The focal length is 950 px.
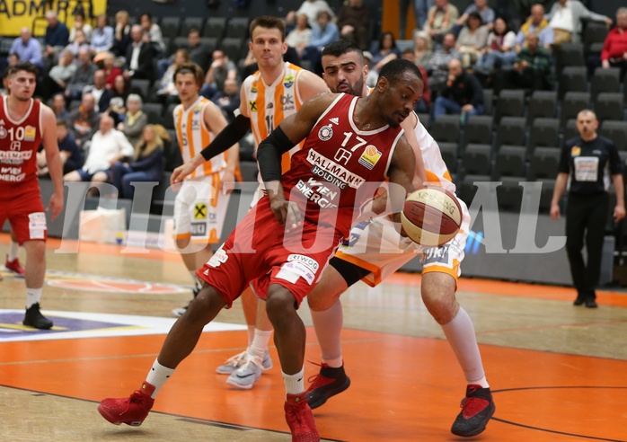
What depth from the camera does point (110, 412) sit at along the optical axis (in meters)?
4.48

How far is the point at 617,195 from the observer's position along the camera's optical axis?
11.1 m

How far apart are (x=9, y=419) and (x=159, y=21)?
1879cm

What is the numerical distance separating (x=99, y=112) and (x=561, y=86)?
9240mm

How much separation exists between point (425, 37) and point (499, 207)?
167 inches

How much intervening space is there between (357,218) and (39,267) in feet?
11.6

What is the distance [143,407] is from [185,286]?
22.9ft

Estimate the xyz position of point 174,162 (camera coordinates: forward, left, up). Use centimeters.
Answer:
(1731, 253, 107)

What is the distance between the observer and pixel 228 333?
7.88 meters

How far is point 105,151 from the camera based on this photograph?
1716 centimetres

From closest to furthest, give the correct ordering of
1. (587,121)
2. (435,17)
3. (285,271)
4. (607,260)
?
(285,271), (587,121), (607,260), (435,17)

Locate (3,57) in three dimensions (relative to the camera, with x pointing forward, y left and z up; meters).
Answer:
(23.09, 7.56, 3.99)

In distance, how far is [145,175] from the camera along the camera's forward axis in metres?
16.3

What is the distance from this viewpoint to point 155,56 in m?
20.2

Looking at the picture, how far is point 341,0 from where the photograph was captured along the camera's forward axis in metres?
20.5

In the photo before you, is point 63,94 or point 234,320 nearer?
point 234,320

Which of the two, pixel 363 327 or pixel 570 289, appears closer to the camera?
pixel 363 327

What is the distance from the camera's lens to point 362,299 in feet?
35.9

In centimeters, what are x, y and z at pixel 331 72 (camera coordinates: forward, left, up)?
(552, -10, 86)

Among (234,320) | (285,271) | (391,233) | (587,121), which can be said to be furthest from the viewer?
(587,121)

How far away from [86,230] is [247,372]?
438 inches

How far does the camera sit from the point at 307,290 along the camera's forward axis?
4418 mm
